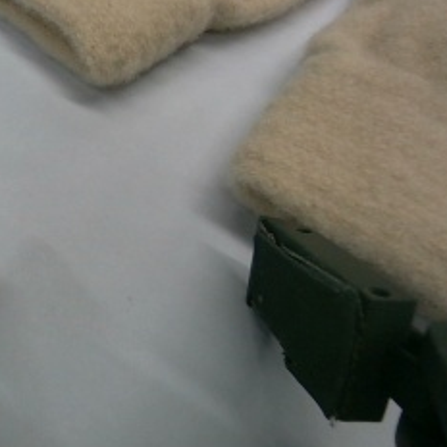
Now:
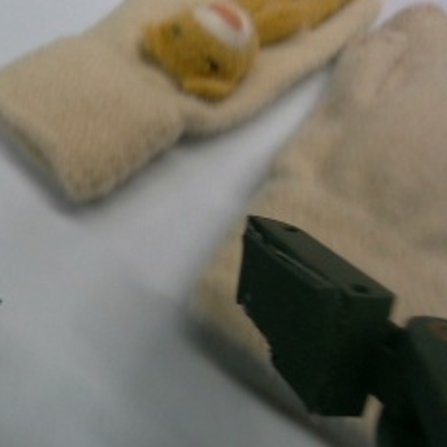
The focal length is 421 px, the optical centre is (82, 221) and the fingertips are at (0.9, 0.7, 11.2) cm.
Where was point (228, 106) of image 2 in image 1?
out of view
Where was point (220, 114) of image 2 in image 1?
[251, 5]
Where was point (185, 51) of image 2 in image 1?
out of view
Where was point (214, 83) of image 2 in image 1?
out of view
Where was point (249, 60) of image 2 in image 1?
out of view
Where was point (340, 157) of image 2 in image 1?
[390, 27]
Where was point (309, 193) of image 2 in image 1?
[358, 62]
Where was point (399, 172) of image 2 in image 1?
out of view
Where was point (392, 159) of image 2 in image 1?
out of view
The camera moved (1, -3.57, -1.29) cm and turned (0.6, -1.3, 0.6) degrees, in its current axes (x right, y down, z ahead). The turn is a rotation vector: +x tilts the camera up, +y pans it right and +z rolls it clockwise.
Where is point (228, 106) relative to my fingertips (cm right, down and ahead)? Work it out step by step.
In image 1: out of view, so can't triangulate
Depth ≈ 16.4 cm
Right of the camera = (x − centre x) × depth / focal length = (228 − 82) × 16.4 / 421 = 5.7 cm
Down from the camera = (y − centre y) × depth / focal length = (106 − 221) × 16.4 / 421 = -4.5 cm
Offset = (right, down, depth) − fingertips = (5.7, -4.5, 16.4) − (0.9, 0.7, 11.2) = (4.8, -5.2, 5.2) cm
Would the fingertips close on that exact spot? no
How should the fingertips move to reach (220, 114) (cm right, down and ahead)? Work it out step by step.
In image 1: (251, 5)
Lens distortion: small
With the camera's turn undone = (251, 5) rotated by (-0.6, 1.3, -0.6) degrees = (259, 7)
Shift in y = 7 − 114 = -107 px
Pixels from centre = 7 − 221 = -214 px
Depth = (focal length × move down − pixels from centre × move ahead) / shift = (421 × (-3.57) − (-214) × (-1.29)) / (-107) = (-1502.97 − 276.06) / (-107) = -1779.03 / (-107) = 16.6 cm
Right of the camera = (x − centre x) × depth / focal length = (220 − 82) × 16.6 / 421 = 5.4 cm
Down from the camera = (y − centre y) × depth / focal length = (114 − 221) × 16.6 / 421 = -4.2 cm
Offset = (right, down, depth) − fingertips = (5.4, -4.2, 16.6) − (0.9, 0.7, 11.2) = (4.5, -4.9, 5.4) cm
Would the fingertips close on that exact spot? no
